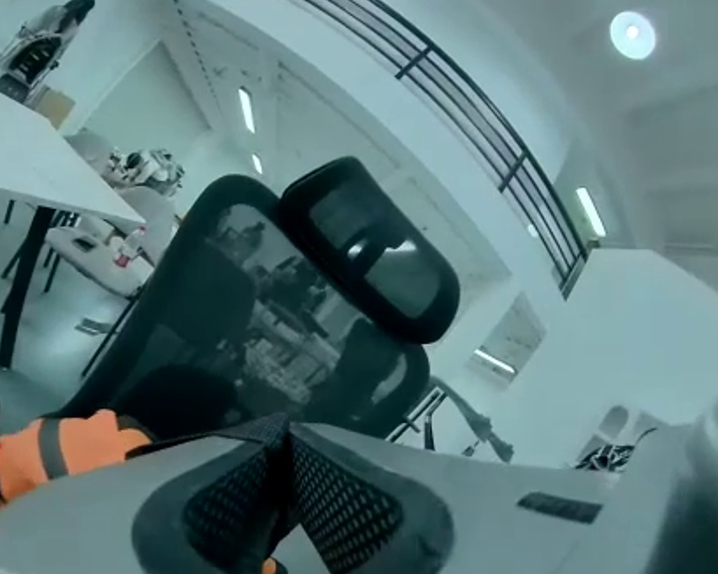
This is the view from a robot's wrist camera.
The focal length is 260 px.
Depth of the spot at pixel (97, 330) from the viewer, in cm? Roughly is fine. 92
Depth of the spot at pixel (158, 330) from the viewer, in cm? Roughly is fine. 28
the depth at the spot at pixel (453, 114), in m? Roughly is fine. 2.44
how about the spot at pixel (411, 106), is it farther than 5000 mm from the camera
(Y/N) N
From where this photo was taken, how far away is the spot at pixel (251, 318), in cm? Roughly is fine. 36
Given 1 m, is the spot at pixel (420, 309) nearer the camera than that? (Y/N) Y
